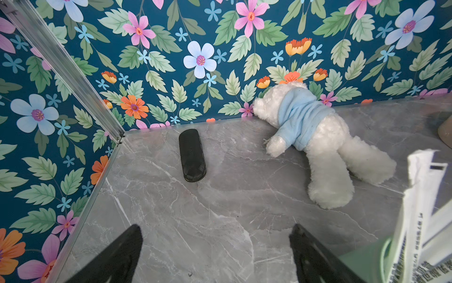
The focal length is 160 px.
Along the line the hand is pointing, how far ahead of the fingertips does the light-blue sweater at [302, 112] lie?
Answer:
Roughly 27.9 cm ahead of the tips.
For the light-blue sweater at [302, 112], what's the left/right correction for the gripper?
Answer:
That's 18.6 cm right.
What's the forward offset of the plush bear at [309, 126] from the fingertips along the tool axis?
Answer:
25.1 cm from the fingertips.
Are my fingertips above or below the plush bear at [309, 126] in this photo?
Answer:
The fingertips appear below the plush bear at [309, 126] in the photo.
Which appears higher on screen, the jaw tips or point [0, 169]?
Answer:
Point [0, 169] is higher in the picture.
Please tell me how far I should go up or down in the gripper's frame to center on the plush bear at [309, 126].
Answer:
Shift 3.4 cm down.
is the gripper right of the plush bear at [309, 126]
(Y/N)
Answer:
N.
